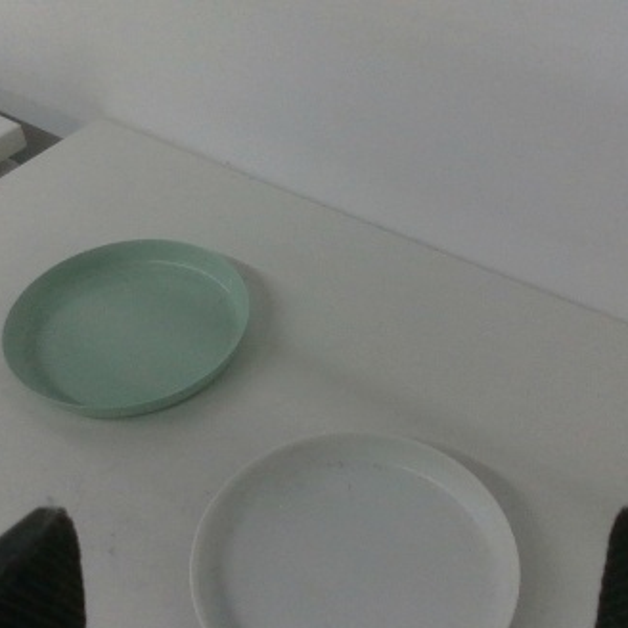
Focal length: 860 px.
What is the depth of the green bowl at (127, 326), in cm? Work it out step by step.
Real size ≈ 18.3 cm
Edge pixels: (7, 359), (250, 298)
Apparent size = √((250 − 7)² + (359 − 298)²) = 251 px
Depth = focal length × real size / apparent size = 860 × 18.3 / 251 = 62.7 cm
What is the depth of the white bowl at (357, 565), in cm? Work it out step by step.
Real size ≈ 18.9 cm
Edge pixels: (192, 561), (519, 561)
Apparent size = 519 − 192 = 327 px
Depth = focal length × real size / apparent size = 860 × 18.9 / 327 = 49.7 cm
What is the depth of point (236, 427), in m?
0.598
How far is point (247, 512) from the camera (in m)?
0.542
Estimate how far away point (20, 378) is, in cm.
61.3
